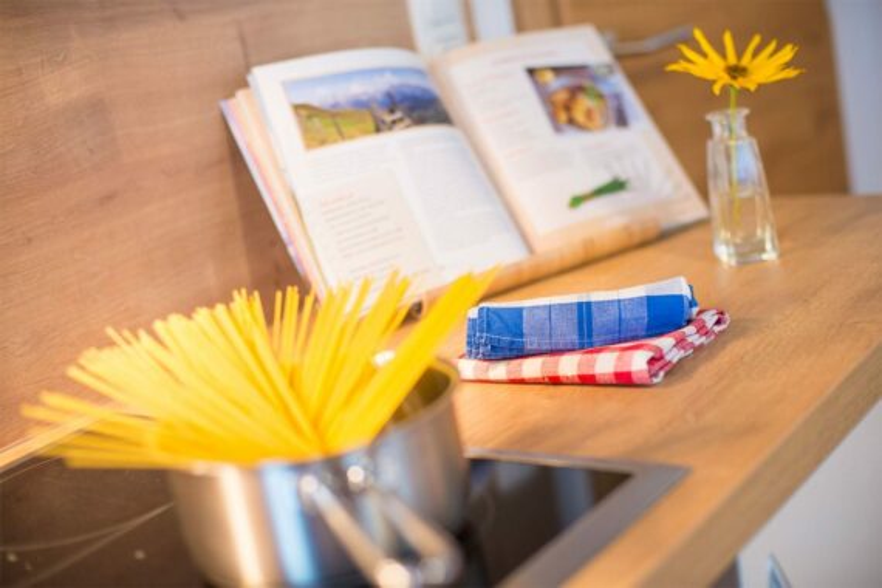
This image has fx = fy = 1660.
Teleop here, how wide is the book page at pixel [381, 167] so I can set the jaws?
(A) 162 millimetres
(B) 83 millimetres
A
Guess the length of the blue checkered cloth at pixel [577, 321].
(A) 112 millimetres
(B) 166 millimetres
B
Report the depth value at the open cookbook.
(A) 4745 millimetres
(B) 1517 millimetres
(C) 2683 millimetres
B
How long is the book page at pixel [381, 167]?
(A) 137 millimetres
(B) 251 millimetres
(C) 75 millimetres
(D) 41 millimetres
B
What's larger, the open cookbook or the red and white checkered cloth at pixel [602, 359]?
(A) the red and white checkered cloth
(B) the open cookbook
B
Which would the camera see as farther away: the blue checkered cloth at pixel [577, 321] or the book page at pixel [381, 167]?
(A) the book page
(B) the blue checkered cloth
A
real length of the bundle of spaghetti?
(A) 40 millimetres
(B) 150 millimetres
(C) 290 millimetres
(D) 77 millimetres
C
